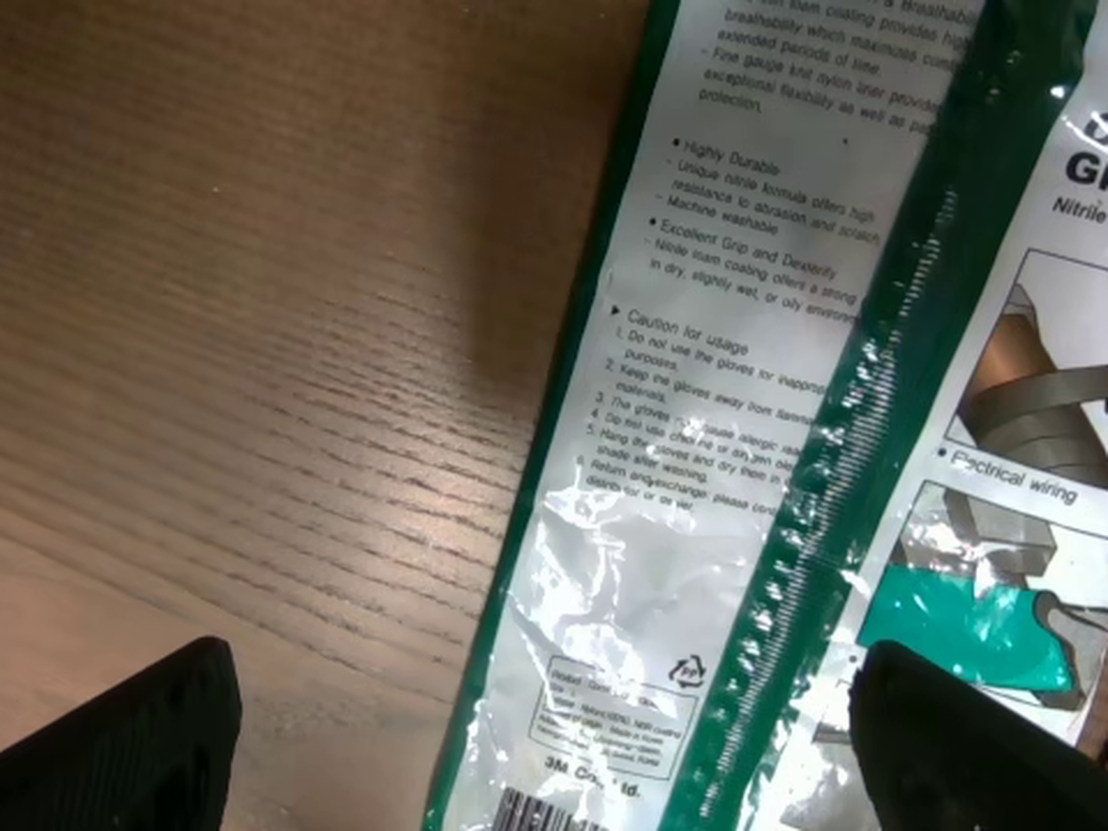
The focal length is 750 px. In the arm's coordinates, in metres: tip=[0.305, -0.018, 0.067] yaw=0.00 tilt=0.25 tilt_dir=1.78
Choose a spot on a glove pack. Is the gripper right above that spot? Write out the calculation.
Glove pack: pixel (836, 416)
Where the gripper would land: (552, 510)
Gap right in the image ≈ 0.056 m
Gap up in the image ≈ 0.023 m
Image right, in the arm's axes = (cos(yaw), sin(yaw)) = (cos(0.00), sin(0.00)) = (1.000, 0.000)
Image up, in the arm's axes = (-sin(yaw), cos(yaw)) = (0.000, 1.000)
Move = gap right * image right + gap up * image up = 0.056 * (1.000, 0.000) + 0.023 * (0.000, 1.000) = (0.056, 0.023) m
Goal = tip + move = (0.305, -0.018) + (0.056, 0.023) = (0.361, 0.005) m
Length of the move = sqrt(0.056^2 + 0.023^2) = 0.061 m
Lined up (within 0.02 m)? 0.061 >= 0.02, so no
